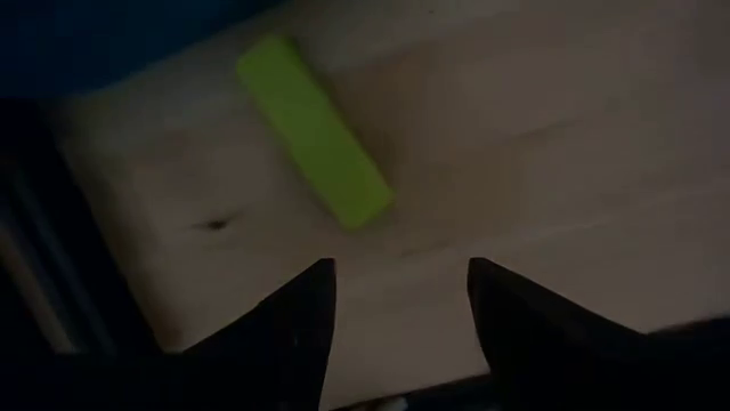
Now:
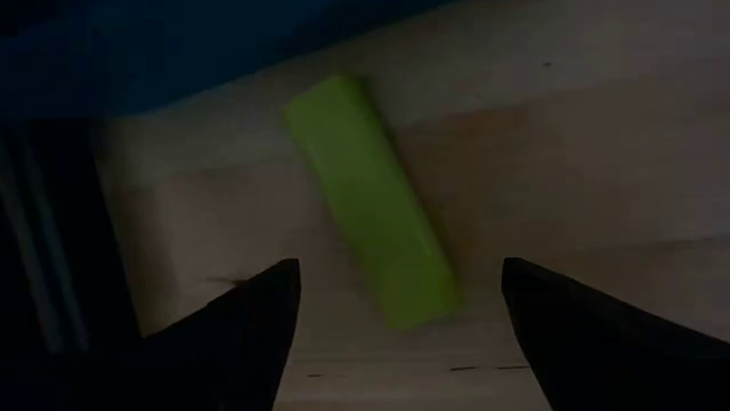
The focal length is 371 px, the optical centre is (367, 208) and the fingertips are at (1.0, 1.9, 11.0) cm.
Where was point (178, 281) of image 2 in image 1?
[158, 235]
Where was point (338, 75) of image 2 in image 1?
[270, 36]
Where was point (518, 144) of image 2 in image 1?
[421, 72]
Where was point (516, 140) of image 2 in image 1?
[419, 70]
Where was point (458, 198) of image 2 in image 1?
[381, 120]
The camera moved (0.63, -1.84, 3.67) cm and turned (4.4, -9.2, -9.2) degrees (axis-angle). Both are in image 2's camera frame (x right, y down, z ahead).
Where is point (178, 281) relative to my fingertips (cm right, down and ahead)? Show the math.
Same point in image 1: (158, 235)
Lens distortion: small
Corrected for the turn = (158, 235) rotated by (-4.4, 9.2, 9.2) degrees = (226, 234)
Shift in x = 226 - 178 = 48 px
Pixels from centre = 226 - 367 = -141 px
Depth = (focal length * move right - pixels from centre * move ahead) / shift = (371 * 0.63 - (-141) * 3.67) / 48 = (233.73 - (-517.47)) / 48 = 751.2 / 48 = 15.7 cm
Right of the camera = (x - centre x) * depth / focal length = (178 - 367) * 15.7 / 371 = -8.0 cm
Down from the camera = (y - centre y) * depth / focal length = (281 - 208) * 15.7 / 371 = 3.1 cm
Offset = (right, down, depth) - fingertips = (-8.0, 3.1, 15.7) - (1.0, 1.9, 11.0) = (-9.0, 1.2, 4.7) cm
Between the fingers? no
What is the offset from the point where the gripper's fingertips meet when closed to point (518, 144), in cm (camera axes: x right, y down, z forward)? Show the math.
Same point in image 1: (421, 72)
Lens distortion: small
Corrected for the turn = (421, 72) rotated by (-4.4, 9.2, 9.2) degrees = (501, 114)
Shift in y = 114 - 144 = -30 px
Pixels from centre = 114 - 208 = -94 px
Depth = (focal length * move down - pixels from centre * move ahead) / shift = (371 * (-1.84) - (-94) * 3.67) / (-30) = (-682.64 - (-344.98)) / (-30) = -337.66 / (-30) = 11.3 cm
Right of the camera = (x - centre x) * depth / focal length = (518 - 367) * 11.3 / 371 = 4.6 cm
Down from the camera = (y - centre y) * depth / focal length = (144 - 208) * 11.3 / 371 = -1.9 cm
Offset = (right, down, depth) - fingertips = (4.6, -1.9, 11.3) - (1.0, 1.9, 11.0) = (3.6, -3.8, 0.3) cm
Between the fingers? no
